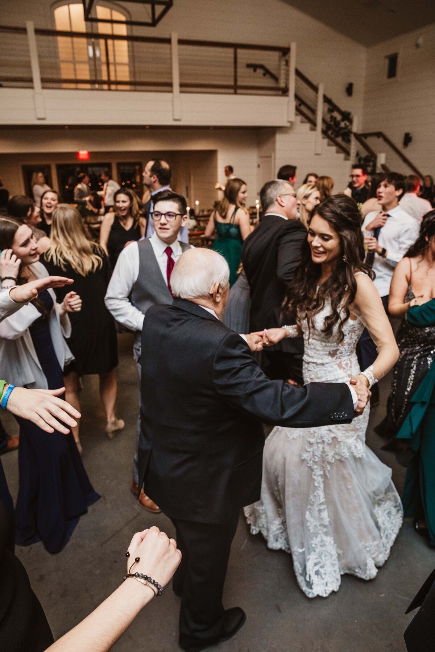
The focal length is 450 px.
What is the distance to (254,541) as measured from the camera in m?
2.49

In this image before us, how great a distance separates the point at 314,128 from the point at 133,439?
10.6 m

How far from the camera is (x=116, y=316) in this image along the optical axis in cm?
270

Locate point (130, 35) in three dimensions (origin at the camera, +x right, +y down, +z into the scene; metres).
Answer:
(-2.07, -6.91, 10.61)

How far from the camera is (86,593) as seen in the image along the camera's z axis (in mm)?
2178

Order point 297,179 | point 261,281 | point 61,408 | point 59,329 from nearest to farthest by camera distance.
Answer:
point 61,408 → point 59,329 → point 261,281 → point 297,179

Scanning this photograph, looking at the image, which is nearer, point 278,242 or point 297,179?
point 278,242

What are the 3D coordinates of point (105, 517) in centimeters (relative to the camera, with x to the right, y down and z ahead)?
(-67, 115, 268)

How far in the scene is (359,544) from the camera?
7.12 ft

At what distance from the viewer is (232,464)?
5.21 feet

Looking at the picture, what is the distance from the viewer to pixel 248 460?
5.38 feet

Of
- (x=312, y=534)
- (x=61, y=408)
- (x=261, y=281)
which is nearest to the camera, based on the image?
(x=61, y=408)

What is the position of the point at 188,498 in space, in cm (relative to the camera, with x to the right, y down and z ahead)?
(-10, 62, 161)

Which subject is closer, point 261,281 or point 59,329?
point 59,329

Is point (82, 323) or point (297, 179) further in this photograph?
point (297, 179)

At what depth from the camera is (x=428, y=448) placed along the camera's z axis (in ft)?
8.07

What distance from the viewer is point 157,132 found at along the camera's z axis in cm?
1167

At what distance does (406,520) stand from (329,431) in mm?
969

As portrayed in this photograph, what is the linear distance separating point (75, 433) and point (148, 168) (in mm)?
2518

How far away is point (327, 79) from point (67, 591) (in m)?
14.2

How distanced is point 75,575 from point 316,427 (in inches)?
56.7

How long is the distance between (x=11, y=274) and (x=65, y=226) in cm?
109

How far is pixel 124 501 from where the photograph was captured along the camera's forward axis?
111 inches
